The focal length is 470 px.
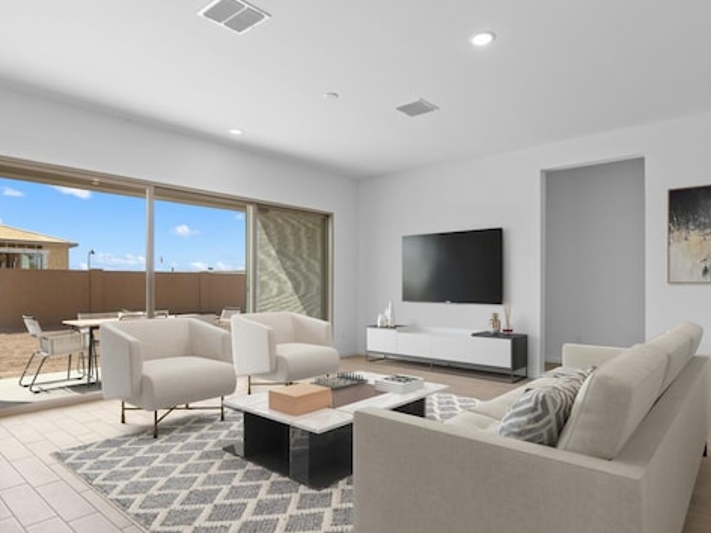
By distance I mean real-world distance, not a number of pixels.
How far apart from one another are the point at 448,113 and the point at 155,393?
328cm

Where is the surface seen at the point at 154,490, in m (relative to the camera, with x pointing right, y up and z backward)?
(-1.02, -1.14, -2.42)

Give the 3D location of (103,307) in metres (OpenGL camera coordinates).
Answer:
(-2.34, -0.39, -4.47)

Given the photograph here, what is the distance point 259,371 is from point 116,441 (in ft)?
4.18

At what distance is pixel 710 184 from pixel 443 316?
3093 millimetres

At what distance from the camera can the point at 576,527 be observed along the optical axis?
44.0 inches

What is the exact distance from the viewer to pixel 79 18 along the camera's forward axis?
2825 mm

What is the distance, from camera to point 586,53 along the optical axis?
10.1 feet

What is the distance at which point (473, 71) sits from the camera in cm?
340

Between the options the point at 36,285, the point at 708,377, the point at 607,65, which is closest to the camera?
the point at 708,377

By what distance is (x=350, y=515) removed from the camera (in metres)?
2.12

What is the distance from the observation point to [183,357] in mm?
3907

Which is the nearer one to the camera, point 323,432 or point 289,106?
point 323,432

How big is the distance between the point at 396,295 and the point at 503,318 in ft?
5.15

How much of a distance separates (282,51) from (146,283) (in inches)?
107

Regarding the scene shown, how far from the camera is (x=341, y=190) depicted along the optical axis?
6.77 m

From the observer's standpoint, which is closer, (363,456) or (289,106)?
(363,456)

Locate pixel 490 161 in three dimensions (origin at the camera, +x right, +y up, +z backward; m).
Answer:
(1.61, 1.24, -5.60)

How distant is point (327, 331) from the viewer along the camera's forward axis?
4791mm

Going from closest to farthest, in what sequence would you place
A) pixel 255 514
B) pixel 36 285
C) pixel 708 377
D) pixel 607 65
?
pixel 255 514 < pixel 708 377 < pixel 607 65 < pixel 36 285

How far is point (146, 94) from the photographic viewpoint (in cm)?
392

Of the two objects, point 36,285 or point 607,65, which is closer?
point 607,65

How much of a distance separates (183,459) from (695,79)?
4389 mm
